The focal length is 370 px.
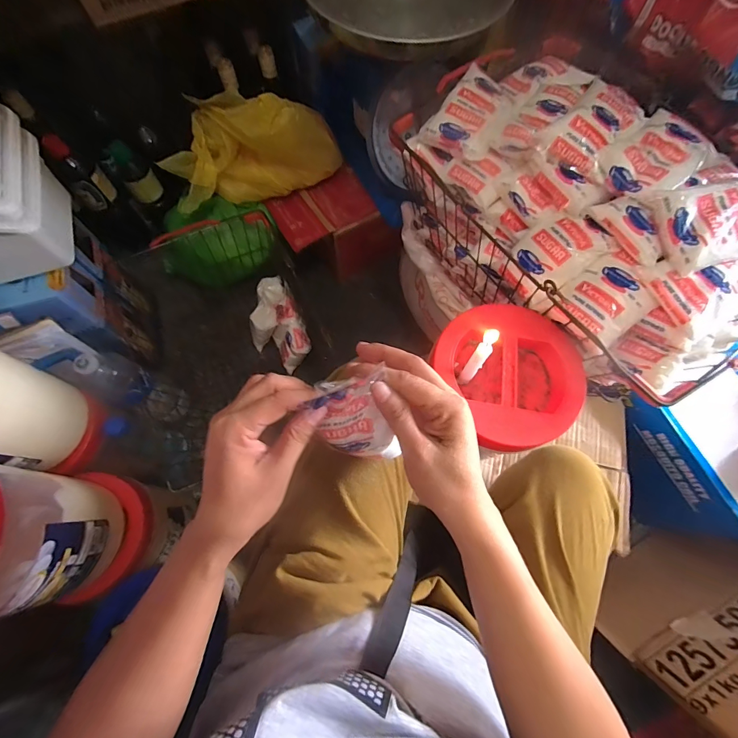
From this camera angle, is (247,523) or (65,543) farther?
(65,543)

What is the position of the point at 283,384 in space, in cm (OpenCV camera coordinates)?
(-6.0, 1.0, 26.0)

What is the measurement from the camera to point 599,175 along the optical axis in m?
0.411

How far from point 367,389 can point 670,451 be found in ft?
2.021

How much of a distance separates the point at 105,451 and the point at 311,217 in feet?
1.900

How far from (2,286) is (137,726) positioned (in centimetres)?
62.6

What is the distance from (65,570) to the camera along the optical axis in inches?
16.16

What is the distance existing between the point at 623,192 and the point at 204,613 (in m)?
0.548

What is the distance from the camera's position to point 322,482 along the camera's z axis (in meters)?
0.387

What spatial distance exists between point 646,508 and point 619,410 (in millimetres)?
212

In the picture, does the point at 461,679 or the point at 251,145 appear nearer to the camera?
the point at 461,679

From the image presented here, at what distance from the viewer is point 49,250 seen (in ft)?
1.691

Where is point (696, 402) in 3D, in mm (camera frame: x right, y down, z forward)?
(540, 56, 614)

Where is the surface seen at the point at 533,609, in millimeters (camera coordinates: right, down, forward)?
(108, 158, 245)

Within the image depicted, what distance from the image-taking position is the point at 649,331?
0.398m

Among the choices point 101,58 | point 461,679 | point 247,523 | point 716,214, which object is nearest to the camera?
point 247,523

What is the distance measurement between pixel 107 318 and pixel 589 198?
2.541 feet

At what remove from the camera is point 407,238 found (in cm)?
63.9

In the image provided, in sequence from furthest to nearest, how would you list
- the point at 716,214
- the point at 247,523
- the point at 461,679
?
the point at 716,214 > the point at 461,679 > the point at 247,523

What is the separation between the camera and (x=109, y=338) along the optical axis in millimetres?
682

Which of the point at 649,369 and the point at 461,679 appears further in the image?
the point at 649,369

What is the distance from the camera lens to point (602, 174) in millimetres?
409

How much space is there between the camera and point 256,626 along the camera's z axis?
35.8 centimetres
